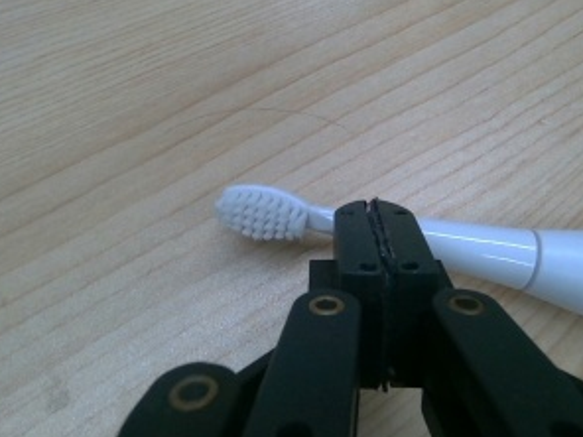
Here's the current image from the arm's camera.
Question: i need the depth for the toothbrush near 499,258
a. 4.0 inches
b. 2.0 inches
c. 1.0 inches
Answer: a.

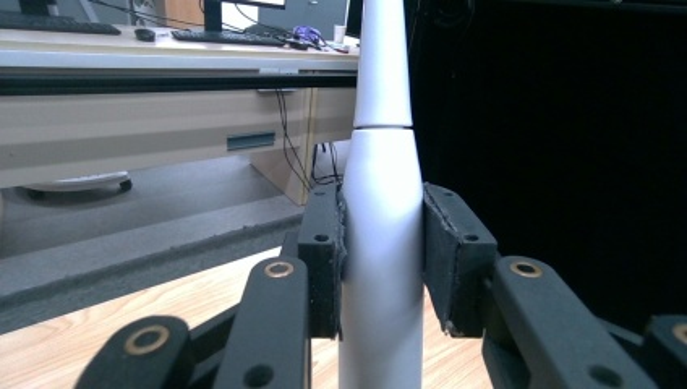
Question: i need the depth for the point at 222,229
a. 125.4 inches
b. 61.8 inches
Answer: b.

